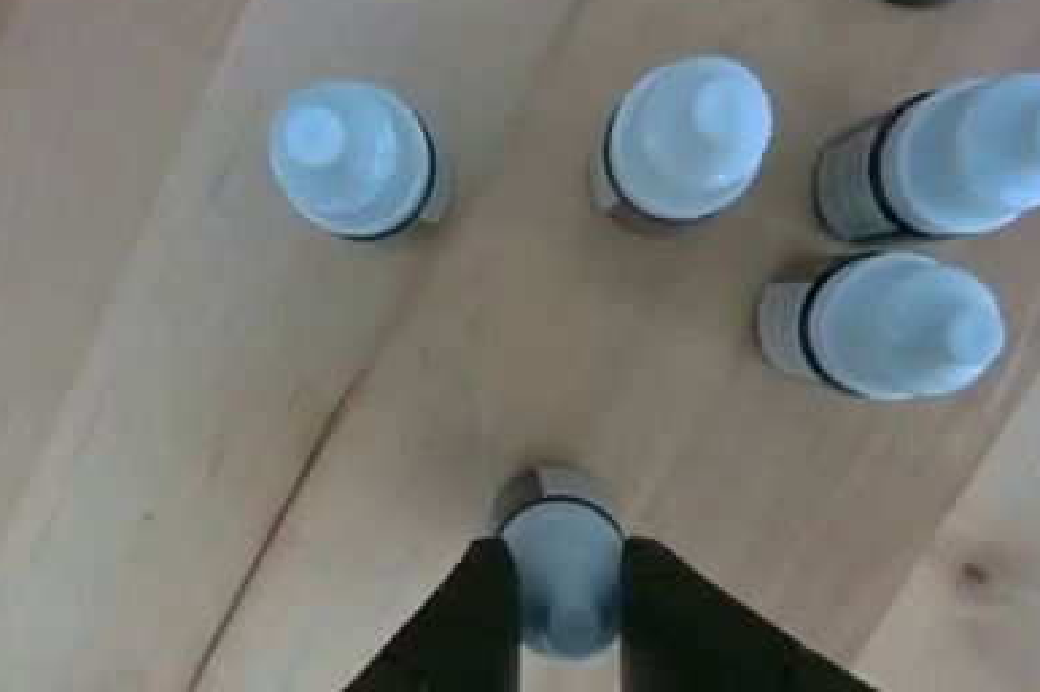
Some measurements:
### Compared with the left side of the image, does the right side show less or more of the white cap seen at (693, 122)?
more

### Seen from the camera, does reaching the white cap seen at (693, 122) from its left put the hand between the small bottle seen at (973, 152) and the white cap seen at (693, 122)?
no

